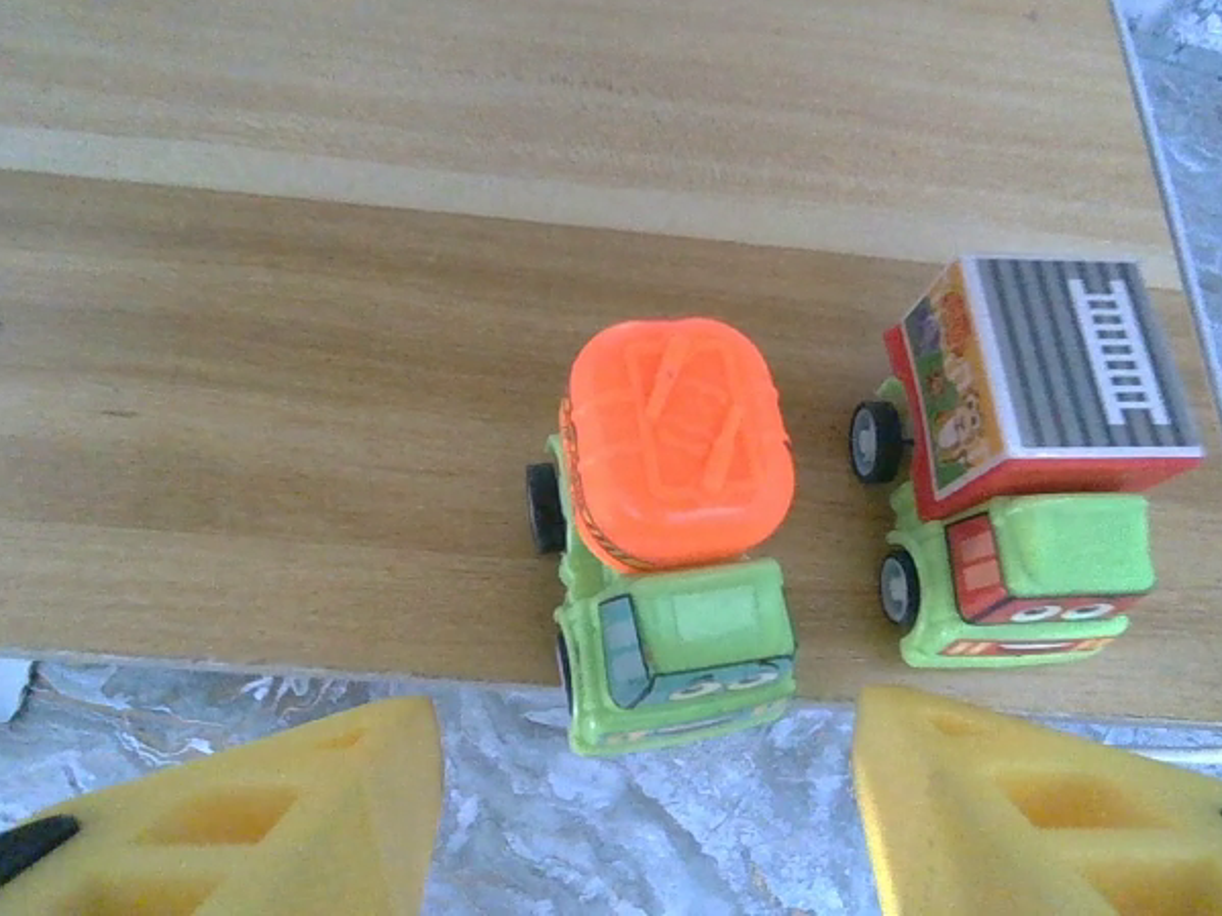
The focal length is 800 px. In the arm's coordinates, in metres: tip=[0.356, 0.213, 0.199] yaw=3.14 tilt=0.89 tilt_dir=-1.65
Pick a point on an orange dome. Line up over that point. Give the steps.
Orange dome: at (674, 529)
Spot straight below the gripper: (648, 728)
Gap right in the image: about 0.001 m
Gap up in the image: about 0.019 m
Image right, in the arm's axes = (cos(yaw), sin(yaw)) = (cos(3.14), sin(3.14)) = (-1.000, 0.002)
Image up, in the arm's axes = (-sin(yaw), cos(yaw)) = (-0.002, -1.000)
Move = gap right * image right + gap up * image up = 0.001 * (-1.000, 0.002) + 0.019 * (-0.002, -1.000) = (-0.001, -0.019) m
Goal = tip + move = (0.356, 0.213) + (-0.001, -0.019) = (0.355, 0.194) m
Distance to move = sqrt((-0.001)^2 + (-0.019)^2) = 0.019 m
Lined up before moving (within 0.02 m)? 0.019 < 0.02, so yes
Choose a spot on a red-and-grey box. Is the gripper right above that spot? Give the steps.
Red-and-grey box: at (1035, 466)
Spot straight below the gripper: (648, 728)
Gap right in the image: about 0.044 m
Gap up in the image: about 0.027 m
Image right, in the arm's axes = (cos(yaw), sin(yaw)) = (cos(3.14), sin(3.14)) = (-1.000, 0.002)
Image up, in the arm's axes = (-sin(yaw), cos(yaw)) = (-0.002, -1.000)
Move = gap right * image right + gap up * image up = 0.044 * (-1.000, 0.002) + 0.027 * (-0.002, -1.000) = (-0.044, -0.027) m
Goal = tip + move = (0.356, 0.213) + (-0.044, -0.027) = (0.312, 0.186) m
Distance to move = sqrt((-0.044)^2 + (-0.027)^2) = 0.052 m
Lined up (within 0.02 m)? 0.052 >= 0.02, so no
